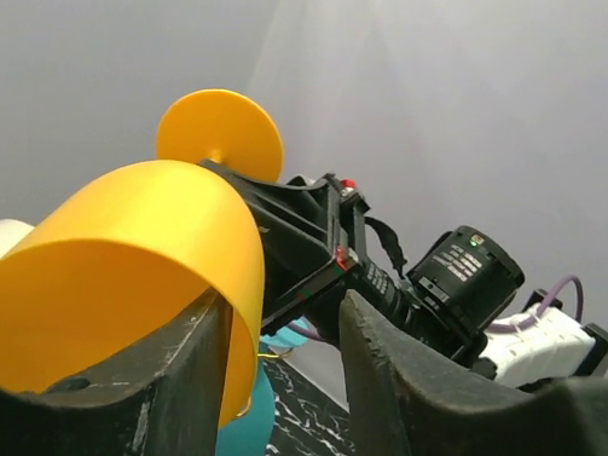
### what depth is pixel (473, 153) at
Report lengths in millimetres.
about 811 millimetres

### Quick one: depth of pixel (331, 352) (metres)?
about 1.006 metres

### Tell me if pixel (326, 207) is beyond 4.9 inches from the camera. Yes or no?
yes

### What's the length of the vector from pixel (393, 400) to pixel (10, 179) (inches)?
about 34.4 inches

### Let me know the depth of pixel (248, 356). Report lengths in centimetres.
about 13.9 centimetres

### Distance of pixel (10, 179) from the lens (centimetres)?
about 77.2 centimetres

